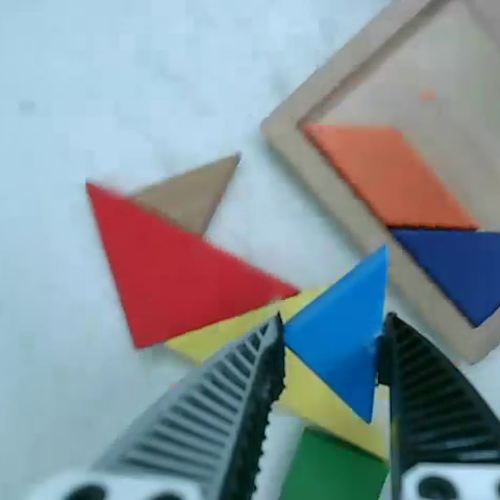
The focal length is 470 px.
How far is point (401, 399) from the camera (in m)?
0.09
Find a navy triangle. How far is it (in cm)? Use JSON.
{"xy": [481, 267], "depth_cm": 17.5}
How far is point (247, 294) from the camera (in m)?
0.18
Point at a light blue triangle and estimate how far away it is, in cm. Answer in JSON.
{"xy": [341, 314], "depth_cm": 11.3}
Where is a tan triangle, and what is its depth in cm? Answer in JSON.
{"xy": [194, 193], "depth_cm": 18.5}
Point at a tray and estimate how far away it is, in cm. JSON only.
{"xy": [329, 83], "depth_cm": 18.4}
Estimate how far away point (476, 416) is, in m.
0.09
